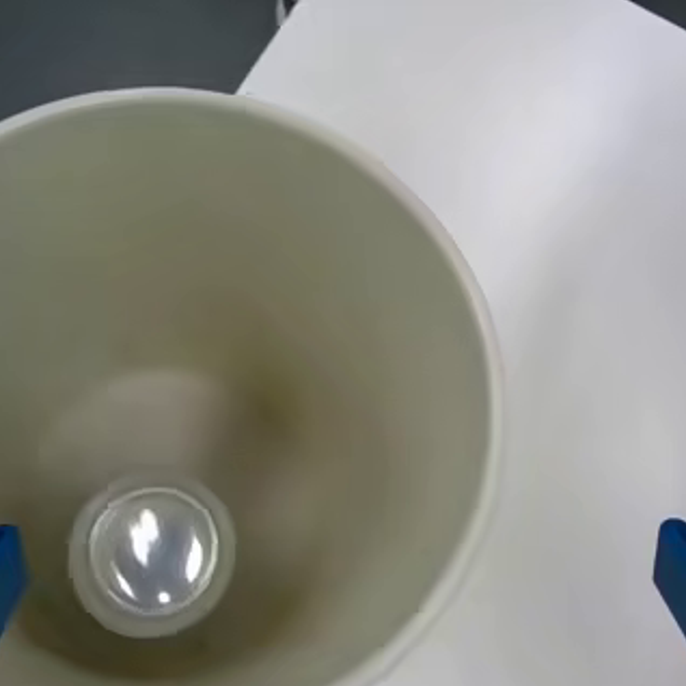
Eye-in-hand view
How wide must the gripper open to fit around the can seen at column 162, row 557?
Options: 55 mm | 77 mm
77 mm
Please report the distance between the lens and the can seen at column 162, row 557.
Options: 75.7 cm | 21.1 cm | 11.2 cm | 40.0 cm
40.0 cm
